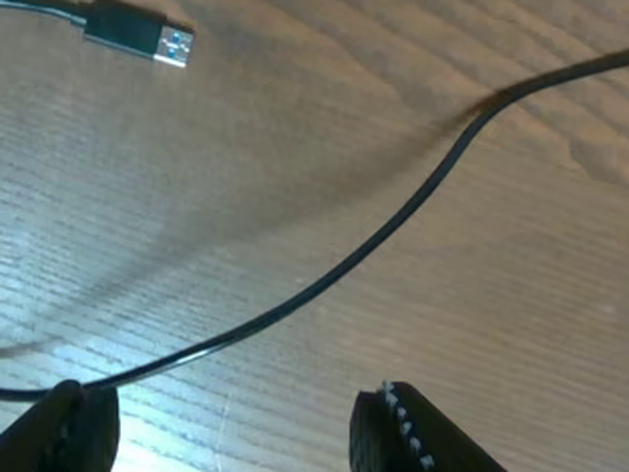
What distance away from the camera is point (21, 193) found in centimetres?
24.2

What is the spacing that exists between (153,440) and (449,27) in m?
0.212

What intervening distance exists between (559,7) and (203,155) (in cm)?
16.0

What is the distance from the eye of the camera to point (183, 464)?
28.4cm

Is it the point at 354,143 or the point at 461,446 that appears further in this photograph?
the point at 354,143

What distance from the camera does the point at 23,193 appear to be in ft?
0.795

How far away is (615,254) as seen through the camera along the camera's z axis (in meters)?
0.311

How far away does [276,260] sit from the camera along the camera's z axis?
273 mm

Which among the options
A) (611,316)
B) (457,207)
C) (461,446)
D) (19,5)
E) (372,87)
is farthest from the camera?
(611,316)

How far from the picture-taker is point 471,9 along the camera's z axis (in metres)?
0.269

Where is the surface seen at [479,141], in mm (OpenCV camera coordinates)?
(68, -40, 283)

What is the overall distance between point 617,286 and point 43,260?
252 millimetres

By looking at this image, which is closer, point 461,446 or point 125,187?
point 461,446

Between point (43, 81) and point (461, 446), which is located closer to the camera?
point (461, 446)

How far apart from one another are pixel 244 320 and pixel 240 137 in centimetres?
7.7

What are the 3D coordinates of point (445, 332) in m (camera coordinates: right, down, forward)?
(0.056, 0.042, 0.299)

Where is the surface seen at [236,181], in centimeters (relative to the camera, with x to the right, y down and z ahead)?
(-3.2, -2.2, 26.2)

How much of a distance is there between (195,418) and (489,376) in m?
0.133

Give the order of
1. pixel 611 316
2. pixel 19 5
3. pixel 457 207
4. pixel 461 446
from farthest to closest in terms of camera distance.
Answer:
pixel 611 316 > pixel 457 207 > pixel 19 5 > pixel 461 446

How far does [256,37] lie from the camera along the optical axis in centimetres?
25.0

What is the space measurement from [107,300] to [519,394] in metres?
0.190

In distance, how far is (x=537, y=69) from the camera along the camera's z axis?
282mm

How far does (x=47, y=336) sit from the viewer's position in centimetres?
25.7
